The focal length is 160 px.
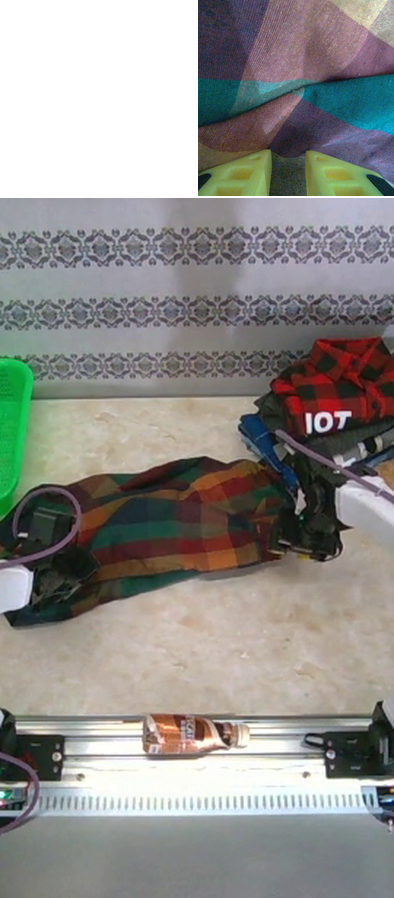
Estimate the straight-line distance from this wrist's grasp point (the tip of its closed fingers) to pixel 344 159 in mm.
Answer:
34

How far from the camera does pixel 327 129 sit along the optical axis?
0.09 meters

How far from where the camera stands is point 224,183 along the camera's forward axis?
0.06 meters

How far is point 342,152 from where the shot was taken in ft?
0.32

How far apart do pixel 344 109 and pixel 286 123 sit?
3.2 centimetres

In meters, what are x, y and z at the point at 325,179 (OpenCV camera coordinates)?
(0.011, 0.031, 0.061)

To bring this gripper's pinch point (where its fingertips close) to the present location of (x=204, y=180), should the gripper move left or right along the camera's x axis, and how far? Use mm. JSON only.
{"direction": "left", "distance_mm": 30}

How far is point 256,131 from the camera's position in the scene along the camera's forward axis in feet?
0.25

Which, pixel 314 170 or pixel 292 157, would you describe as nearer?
pixel 314 170

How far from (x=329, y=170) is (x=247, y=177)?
36mm

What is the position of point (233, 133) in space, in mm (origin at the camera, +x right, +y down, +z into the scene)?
(-28, 16, 71)

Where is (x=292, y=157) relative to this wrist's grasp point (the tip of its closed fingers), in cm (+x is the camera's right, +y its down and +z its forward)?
(0.2, 0.0, -0.1)

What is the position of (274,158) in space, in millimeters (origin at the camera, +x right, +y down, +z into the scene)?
(-13, 36, 93)

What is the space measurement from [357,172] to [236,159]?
55 millimetres

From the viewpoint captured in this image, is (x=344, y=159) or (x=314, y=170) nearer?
(x=314, y=170)

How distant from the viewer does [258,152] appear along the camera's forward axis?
8.5cm

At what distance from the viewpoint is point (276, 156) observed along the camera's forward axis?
9.4 cm

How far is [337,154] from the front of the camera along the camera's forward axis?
9.7 cm

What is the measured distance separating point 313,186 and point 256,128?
3.6 centimetres

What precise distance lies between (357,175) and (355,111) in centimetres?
3.3

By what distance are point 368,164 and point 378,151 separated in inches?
0.42

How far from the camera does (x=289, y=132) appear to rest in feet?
0.29

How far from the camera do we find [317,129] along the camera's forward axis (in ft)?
0.29
